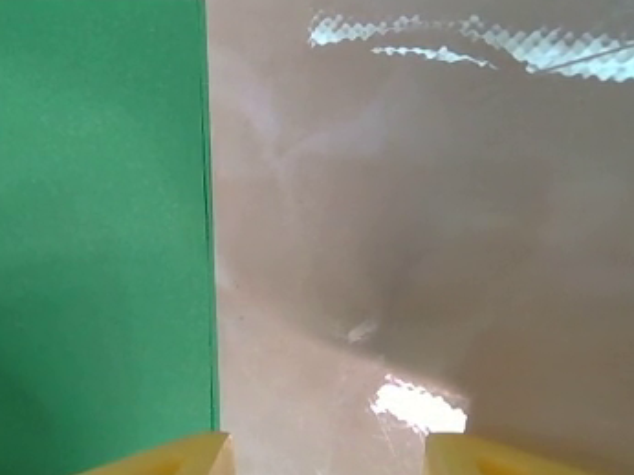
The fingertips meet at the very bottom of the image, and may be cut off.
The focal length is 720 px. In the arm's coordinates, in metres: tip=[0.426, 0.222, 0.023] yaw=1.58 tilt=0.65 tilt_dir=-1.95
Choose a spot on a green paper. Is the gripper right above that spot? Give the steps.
Green paper: at (10, 138)
Spot straight below the gripper: (385, 420)
Gap right in the image ≈ -0.055 m
Gap up in the image ≈ 0.040 m
Image right, in the arm's axes = (cos(yaw), sin(yaw)) = (cos(1.58), sin(1.58)) = (-0.009, 1.000)
Image up, in the arm's axes = (-sin(yaw), cos(yaw)) = (-1.000, -0.009)
Move = gap right · image right + gap up · image up = -0.055 · (-0.009, 1.000) + 0.040 · (-1.000, -0.009) = (-0.040, -0.055) m
Target = tip + move = (0.426, 0.222) + (-0.040, -0.055) = (0.386, 0.167) m
Distance to move = √((-0.040)² + (-0.055)²) = 0.068 m
Lined up (within 0.02 m)? 0.068 ≥ 0.02, so no
